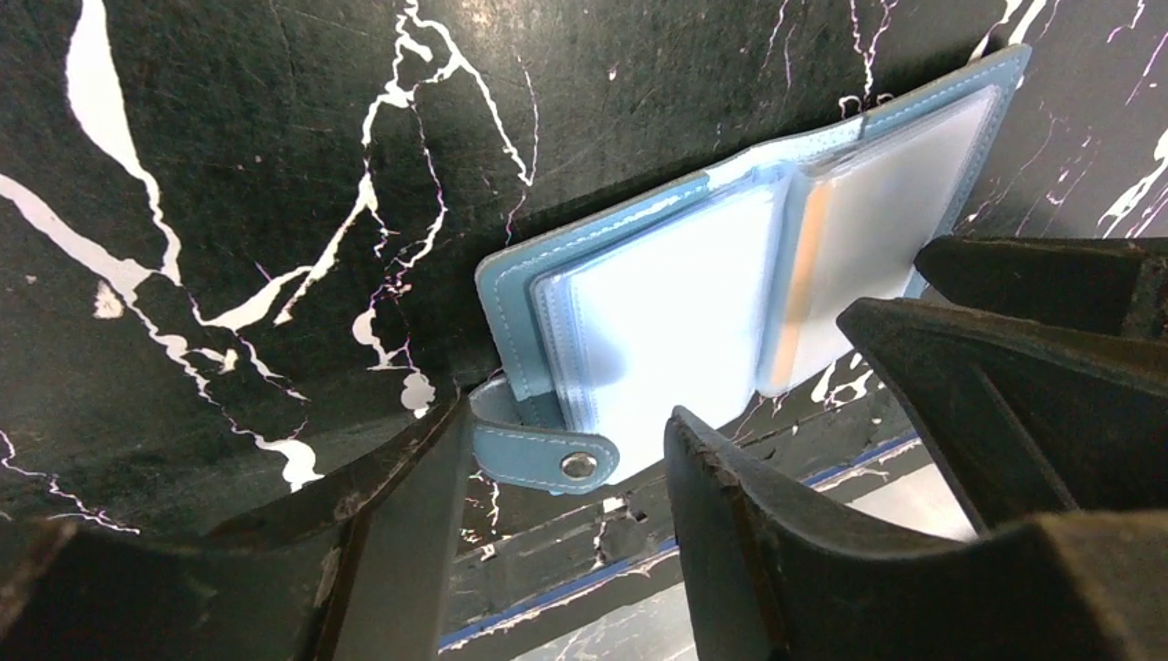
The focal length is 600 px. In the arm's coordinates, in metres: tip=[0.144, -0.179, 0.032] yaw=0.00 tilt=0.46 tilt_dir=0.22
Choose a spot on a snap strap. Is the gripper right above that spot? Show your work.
Snap strap: pixel (530, 455)
Going straight down, the gripper lands at: (552, 388)
Gap right in the picture ≈ -0.010 m
Gap up in the picture ≈ -0.015 m
Picture right, in the arm's axes = (cos(yaw), sin(yaw)) = (cos(0.00), sin(0.00)) = (1.000, 0.000)
Picture up, in the arm's axes = (-sin(yaw), cos(yaw)) = (0.000, 1.000)
Move = gap right * picture right + gap up * picture up = -0.010 * (1.000, 0.000) + (-0.015) * (0.000, 1.000) = (-0.010, -0.015) m
Goal = tip + move = (0.144, -0.179) + (-0.010, -0.015) = (0.134, -0.194) m
Length of the move = sqrt((-0.010)^2 + (-0.015)^2) = 0.018 m
Lined up (within 0.02 m)? 0.018 < 0.02, so yes
